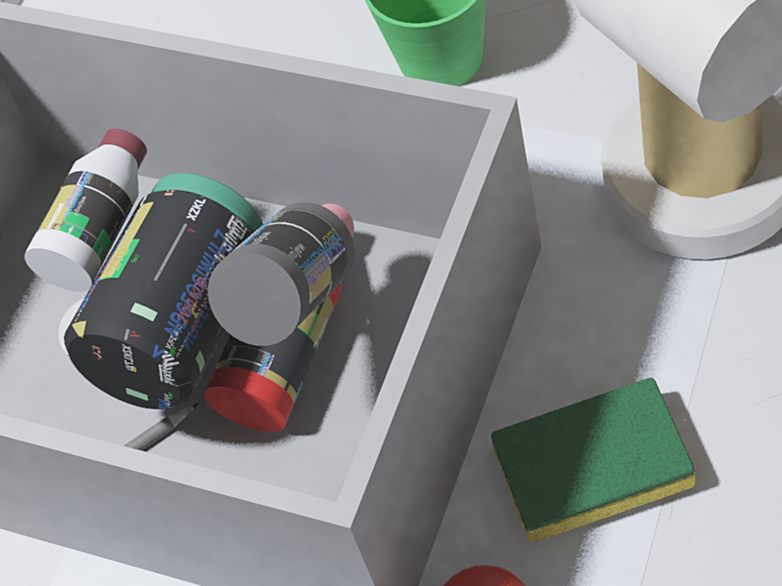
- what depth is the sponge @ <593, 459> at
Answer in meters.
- 1.173 meters
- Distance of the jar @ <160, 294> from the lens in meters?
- 1.156 meters
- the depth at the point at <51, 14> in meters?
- 1.247 meters
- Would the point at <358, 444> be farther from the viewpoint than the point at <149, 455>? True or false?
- True
